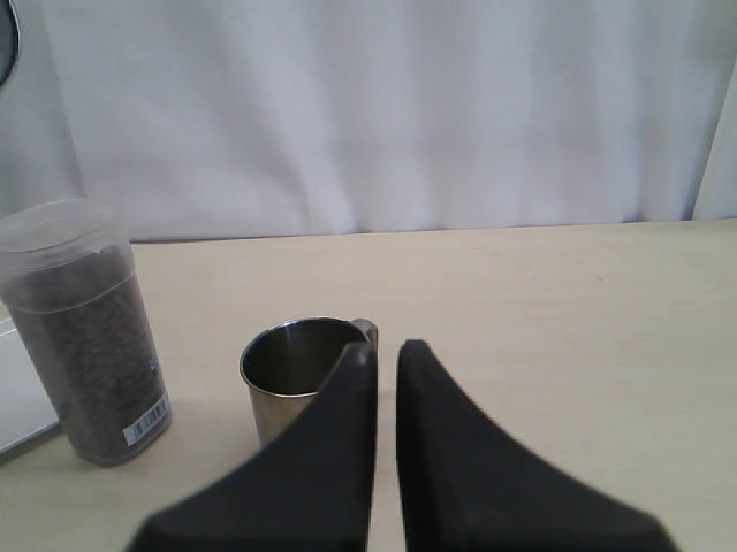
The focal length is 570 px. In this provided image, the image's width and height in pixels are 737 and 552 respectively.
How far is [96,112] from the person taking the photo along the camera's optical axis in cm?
66.0

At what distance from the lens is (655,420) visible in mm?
387

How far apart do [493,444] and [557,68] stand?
22.19 inches

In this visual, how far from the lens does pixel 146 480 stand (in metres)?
0.389

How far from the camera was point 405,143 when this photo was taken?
63.2cm

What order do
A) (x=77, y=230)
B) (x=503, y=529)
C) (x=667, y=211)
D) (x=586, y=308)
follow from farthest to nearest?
(x=667, y=211), (x=586, y=308), (x=77, y=230), (x=503, y=529)

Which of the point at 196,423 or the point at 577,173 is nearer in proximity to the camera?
the point at 196,423

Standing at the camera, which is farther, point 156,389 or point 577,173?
point 577,173

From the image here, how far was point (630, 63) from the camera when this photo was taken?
560 mm

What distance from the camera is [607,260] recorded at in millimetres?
596

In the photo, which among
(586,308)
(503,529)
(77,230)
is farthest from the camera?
(586,308)

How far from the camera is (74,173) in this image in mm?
706

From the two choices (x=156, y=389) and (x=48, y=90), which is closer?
(x=156, y=389)

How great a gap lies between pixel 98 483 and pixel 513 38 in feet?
1.704

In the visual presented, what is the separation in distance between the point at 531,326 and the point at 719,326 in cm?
15.2

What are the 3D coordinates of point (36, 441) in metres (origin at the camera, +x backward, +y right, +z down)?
(-0.432, -0.249, 0.142)

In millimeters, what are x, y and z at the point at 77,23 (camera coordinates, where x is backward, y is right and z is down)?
(-609, -307, -244)

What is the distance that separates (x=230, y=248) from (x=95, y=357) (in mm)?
353

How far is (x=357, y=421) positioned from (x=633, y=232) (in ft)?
2.109

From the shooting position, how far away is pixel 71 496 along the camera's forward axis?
15.01 inches

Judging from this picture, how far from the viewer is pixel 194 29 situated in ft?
1.958

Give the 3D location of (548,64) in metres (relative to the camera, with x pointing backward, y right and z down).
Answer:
(-0.569, 0.181, -0.187)

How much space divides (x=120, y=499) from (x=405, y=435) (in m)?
0.351
